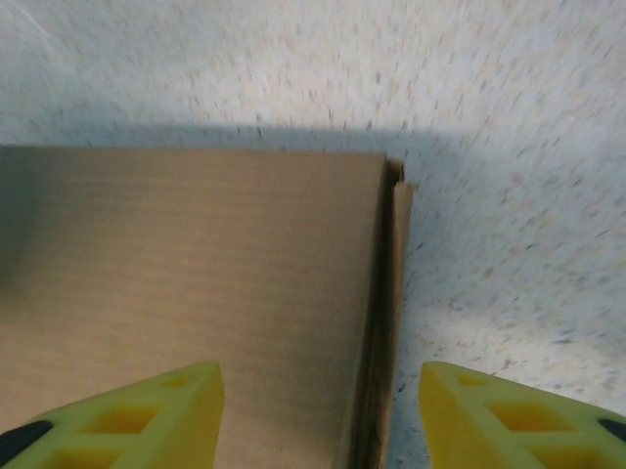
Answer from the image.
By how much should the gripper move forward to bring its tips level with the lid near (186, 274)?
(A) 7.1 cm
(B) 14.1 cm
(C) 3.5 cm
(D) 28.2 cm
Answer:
(A) 7.1 cm
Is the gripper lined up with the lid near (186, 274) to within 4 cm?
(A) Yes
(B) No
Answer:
(B) No
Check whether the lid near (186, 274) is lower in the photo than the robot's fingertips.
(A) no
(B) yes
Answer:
(A) no
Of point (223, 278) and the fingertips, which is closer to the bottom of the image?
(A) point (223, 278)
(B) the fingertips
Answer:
(B) the fingertips
